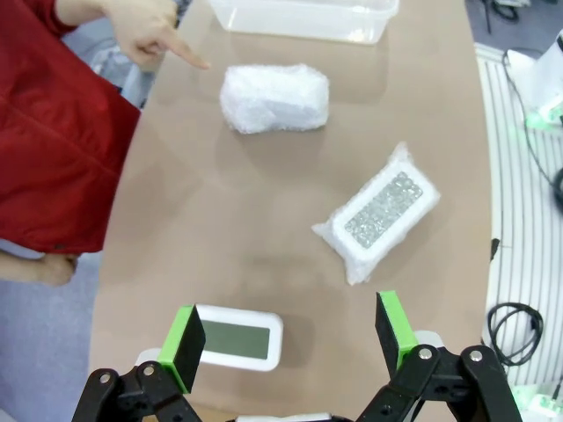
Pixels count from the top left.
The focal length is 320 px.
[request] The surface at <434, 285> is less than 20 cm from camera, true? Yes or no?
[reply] no
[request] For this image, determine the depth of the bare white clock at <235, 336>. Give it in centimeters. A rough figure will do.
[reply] 37 cm
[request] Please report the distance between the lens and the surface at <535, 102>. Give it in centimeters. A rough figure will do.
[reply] 57 cm
